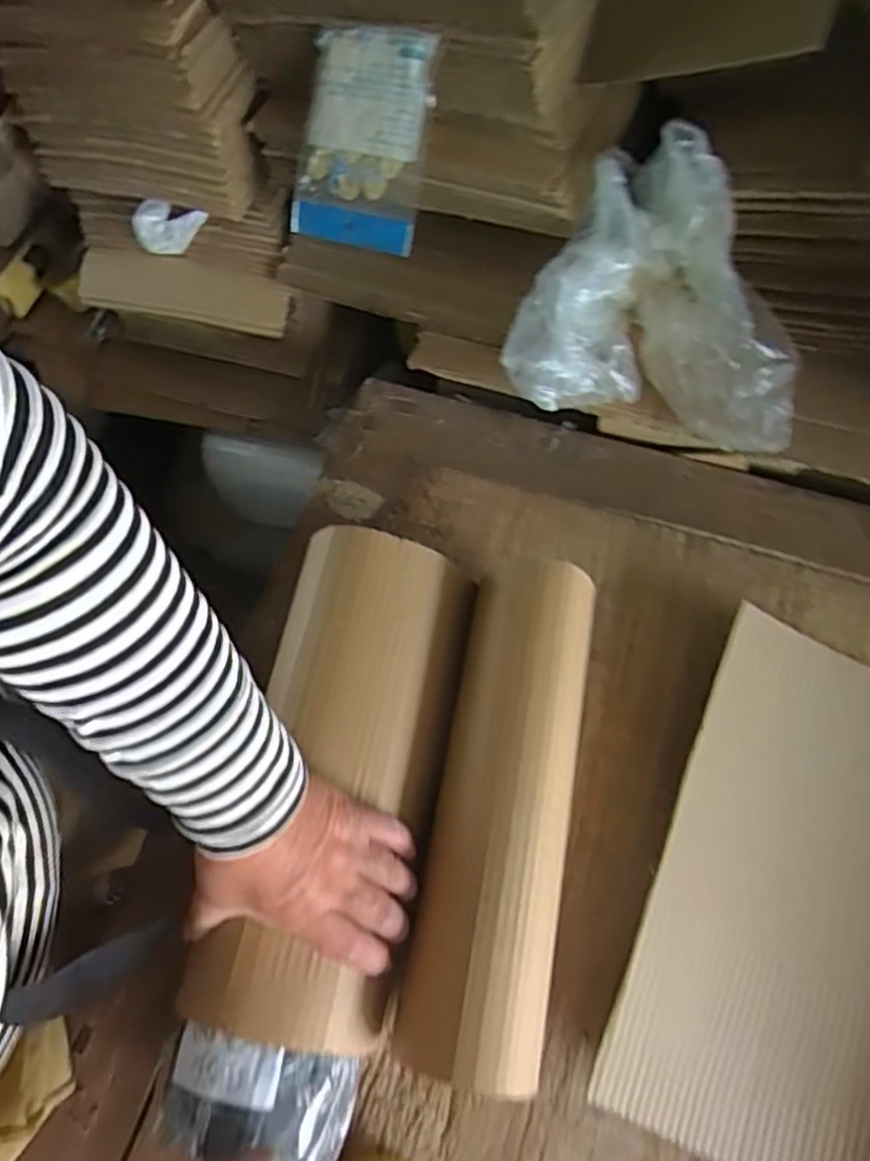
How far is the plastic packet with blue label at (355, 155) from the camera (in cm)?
68.4
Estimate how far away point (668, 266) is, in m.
0.556
